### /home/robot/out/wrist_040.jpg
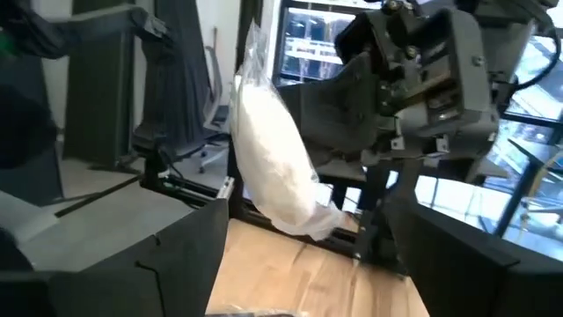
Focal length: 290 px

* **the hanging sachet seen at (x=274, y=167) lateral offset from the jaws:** left: 0.016 m
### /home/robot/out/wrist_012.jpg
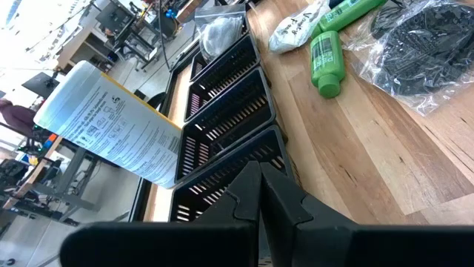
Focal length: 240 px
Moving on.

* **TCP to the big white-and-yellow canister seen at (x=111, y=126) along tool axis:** 0.211 m
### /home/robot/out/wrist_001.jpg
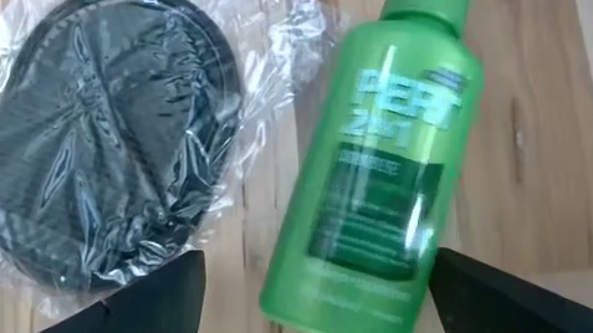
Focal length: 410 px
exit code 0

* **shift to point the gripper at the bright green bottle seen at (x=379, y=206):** right: 0.011 m, up: 0.020 m
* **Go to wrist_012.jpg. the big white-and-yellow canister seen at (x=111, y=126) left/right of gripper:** left
